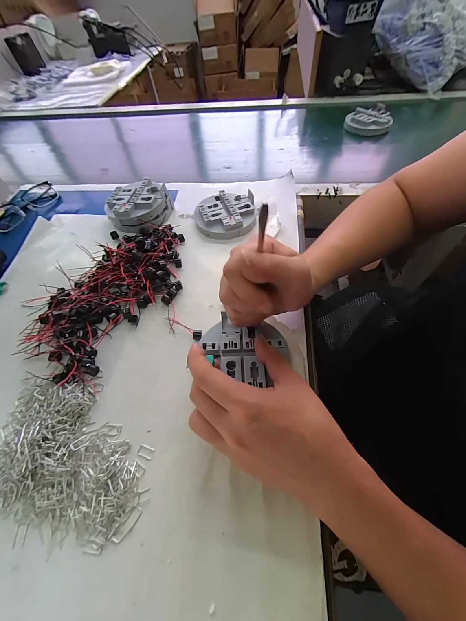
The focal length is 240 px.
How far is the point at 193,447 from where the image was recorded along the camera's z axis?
0.756ft

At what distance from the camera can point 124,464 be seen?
0.737ft

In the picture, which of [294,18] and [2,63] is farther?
[294,18]

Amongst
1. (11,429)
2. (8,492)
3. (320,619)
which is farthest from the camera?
(11,429)

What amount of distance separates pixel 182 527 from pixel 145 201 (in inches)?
16.45

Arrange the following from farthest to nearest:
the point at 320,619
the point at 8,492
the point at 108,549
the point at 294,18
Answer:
the point at 294,18 → the point at 8,492 → the point at 108,549 → the point at 320,619

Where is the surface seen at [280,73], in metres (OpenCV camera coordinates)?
(0.369, -1.846, 1.879)

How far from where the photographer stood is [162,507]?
0.208 meters

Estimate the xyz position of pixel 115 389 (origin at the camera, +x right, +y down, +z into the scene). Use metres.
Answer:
(-0.130, 0.088, 0.267)

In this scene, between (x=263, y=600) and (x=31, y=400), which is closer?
(x=263, y=600)

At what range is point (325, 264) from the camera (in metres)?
0.256

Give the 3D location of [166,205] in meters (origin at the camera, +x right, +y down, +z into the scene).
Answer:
(-0.113, -0.180, 0.414)

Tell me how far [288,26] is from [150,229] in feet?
8.399

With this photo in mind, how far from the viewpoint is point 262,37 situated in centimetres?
185.5

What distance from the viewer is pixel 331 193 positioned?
434mm

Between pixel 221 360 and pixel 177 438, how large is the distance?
8.6 cm

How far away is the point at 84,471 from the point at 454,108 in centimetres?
119.4

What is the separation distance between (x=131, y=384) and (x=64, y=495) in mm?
104

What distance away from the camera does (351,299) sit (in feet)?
1.436

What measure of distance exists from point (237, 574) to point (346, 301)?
39.2 centimetres

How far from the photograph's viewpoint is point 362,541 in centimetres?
16.9

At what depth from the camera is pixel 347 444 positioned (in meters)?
0.180
